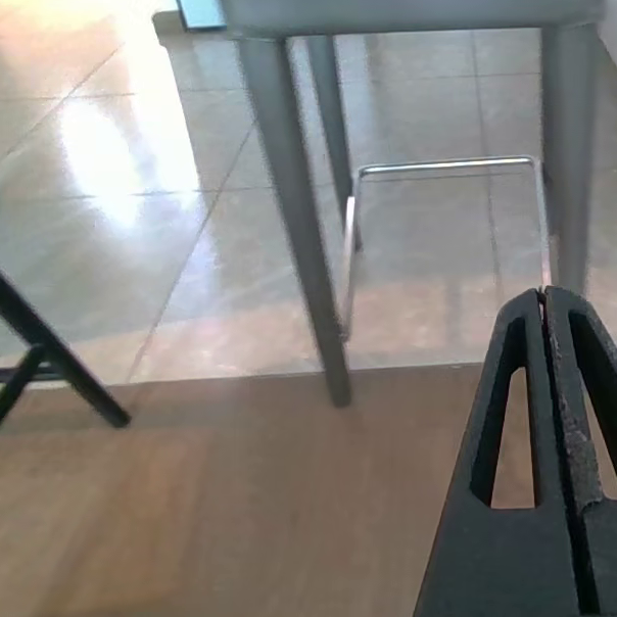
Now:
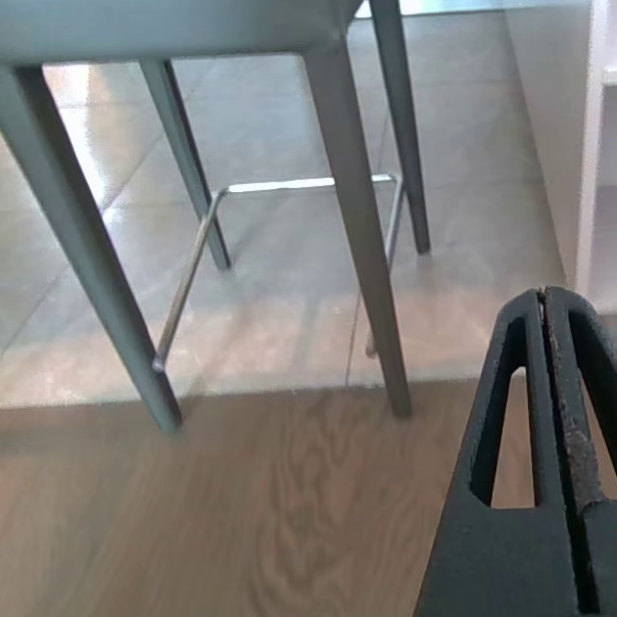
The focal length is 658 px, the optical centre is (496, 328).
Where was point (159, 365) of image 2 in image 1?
[344, 339]
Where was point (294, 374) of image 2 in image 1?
[451, 350]
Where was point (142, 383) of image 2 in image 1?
[327, 355]
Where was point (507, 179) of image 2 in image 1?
[614, 165]
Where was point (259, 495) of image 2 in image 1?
[447, 465]
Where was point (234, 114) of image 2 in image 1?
hidden
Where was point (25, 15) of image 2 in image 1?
out of view
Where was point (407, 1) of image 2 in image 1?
out of view
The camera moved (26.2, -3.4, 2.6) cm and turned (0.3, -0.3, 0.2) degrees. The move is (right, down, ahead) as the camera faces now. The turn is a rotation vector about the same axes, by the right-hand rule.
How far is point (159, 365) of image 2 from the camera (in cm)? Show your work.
Same point in image 1: (344, 339)
Lens distortion: small
Without the rotation = (344, 339) rotated by (-0.3, 0.3, -0.2) degrees = (348, 343)
Disparity in x = 348 - 159 = 189 px
Pixels from centre = 348 - 496 = -148 px
Depth = (focal length * move right - pixels from centre * move ahead) / disparity = (658 * 26.2 - (-148) * 2.6) / 189 = (17239.6 - (-384.8)) / 189 = 17624.4 / 189 = 93.3 cm
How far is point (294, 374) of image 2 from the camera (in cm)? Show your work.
Same point in image 1: (451, 350)
Lens distortion: small
Without the rotation = (451, 350) rotated by (-0.3, 0.3, -0.2) degrees = (455, 354)
Disparity in x = 455 - 294 = 161 px
Pixels from centre = 455 - 496 = -41 px
Depth = (focal length * move right - pixels from centre * move ahead) / disparity = (658 * 26.2 - (-41) * 2.6) / 161 = (17239.6 - (-106.6)) / 161 = 17346.2 / 161 = 107.7 cm
